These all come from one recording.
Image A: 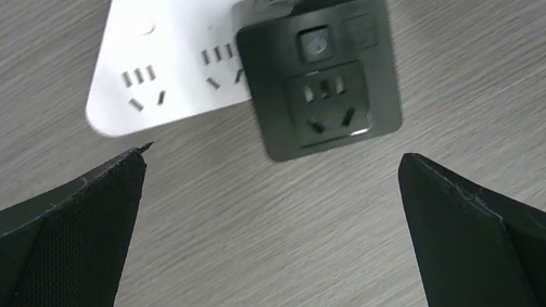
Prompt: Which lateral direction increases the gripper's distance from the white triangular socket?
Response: right

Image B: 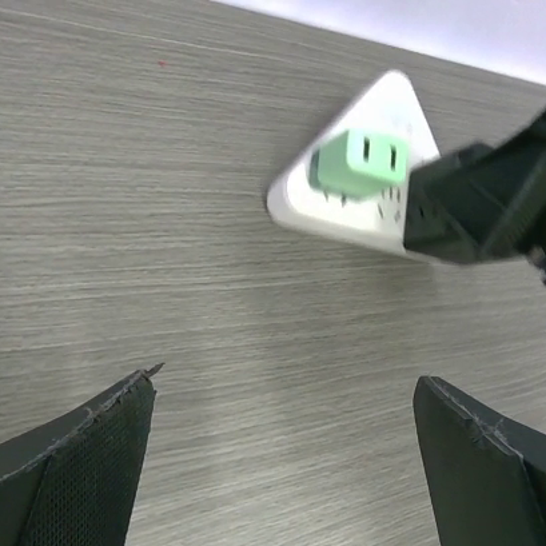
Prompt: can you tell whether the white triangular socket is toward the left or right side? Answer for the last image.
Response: right

